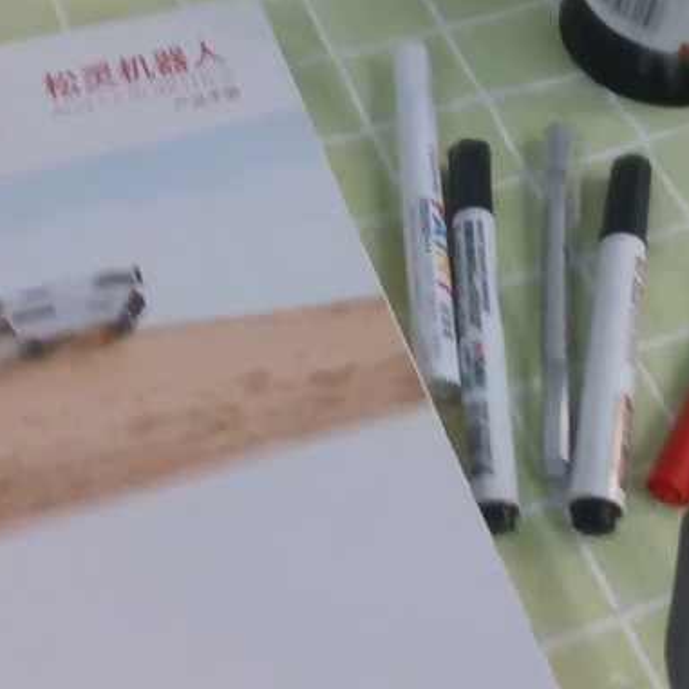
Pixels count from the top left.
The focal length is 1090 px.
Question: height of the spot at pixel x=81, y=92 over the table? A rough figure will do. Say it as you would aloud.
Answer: Twenty millimetres

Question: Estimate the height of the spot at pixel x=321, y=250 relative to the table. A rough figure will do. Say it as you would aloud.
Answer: Nineteen millimetres

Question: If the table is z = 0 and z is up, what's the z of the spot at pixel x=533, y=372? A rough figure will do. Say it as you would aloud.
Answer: Zero millimetres

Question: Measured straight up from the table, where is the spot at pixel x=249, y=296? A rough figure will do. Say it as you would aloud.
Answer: Eighteen millimetres

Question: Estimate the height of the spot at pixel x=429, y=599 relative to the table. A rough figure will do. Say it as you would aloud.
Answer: Sixteen millimetres

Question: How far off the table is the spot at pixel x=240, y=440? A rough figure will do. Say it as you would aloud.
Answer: Seventeen millimetres

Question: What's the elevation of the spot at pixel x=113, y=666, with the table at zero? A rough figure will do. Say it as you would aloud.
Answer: Fifteen millimetres

